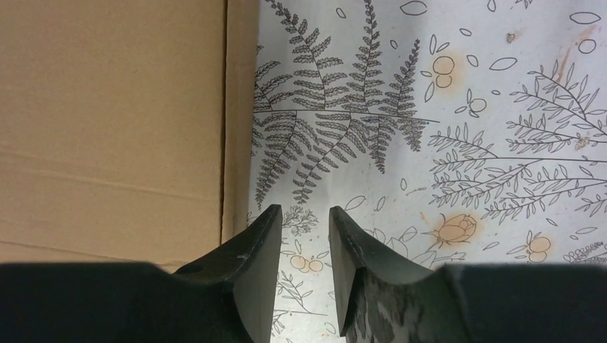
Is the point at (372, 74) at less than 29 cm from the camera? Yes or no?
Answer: yes
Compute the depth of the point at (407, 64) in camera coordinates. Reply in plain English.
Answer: Somewhere near 13.4 cm.
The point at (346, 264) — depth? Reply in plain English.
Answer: The camera is 8.9 cm from the point at (346, 264).
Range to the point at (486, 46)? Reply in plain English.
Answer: That's 12.9 cm.
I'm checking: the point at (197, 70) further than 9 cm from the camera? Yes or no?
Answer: yes
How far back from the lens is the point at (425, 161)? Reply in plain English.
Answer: Approximately 15.0 cm.
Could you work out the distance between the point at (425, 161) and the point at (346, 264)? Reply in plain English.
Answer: About 8.3 cm, straight-line.
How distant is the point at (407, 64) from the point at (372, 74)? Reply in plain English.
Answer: Around 1.5 cm.
